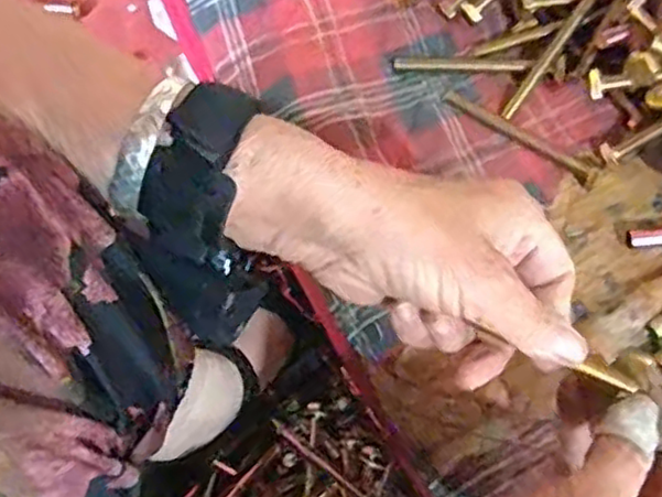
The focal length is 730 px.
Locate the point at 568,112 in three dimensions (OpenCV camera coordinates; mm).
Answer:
(147, -84, 453)

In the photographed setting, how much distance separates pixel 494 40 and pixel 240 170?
269mm

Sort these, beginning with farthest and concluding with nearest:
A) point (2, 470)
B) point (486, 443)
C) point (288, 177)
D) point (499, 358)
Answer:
1. point (486, 443)
2. point (499, 358)
3. point (288, 177)
4. point (2, 470)

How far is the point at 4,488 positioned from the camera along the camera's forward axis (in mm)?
224

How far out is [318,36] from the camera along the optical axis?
0.47 metres

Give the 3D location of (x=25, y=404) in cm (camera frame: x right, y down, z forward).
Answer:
(-8.7, 4.5, 21.0)

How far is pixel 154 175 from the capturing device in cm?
27.1

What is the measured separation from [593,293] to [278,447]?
28.1 cm

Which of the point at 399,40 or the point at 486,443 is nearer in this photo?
the point at 486,443

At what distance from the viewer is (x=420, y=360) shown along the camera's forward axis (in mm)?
398

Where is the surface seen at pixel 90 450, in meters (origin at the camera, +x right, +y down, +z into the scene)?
(-0.081, 0.068, 0.246)

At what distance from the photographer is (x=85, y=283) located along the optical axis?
0.23m

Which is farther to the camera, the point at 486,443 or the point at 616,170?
the point at 616,170

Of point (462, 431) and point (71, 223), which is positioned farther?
point (462, 431)

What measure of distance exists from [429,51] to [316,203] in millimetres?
244

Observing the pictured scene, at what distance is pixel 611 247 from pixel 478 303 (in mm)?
178

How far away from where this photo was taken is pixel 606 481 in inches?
10.50

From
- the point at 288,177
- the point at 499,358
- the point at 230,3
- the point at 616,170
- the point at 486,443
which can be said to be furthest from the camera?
the point at 230,3

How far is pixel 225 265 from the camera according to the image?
0.31 metres

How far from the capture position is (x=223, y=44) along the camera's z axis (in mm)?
479

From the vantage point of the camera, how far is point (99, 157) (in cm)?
26.7

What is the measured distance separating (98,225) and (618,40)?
1.110ft

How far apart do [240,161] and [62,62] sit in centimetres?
7.5
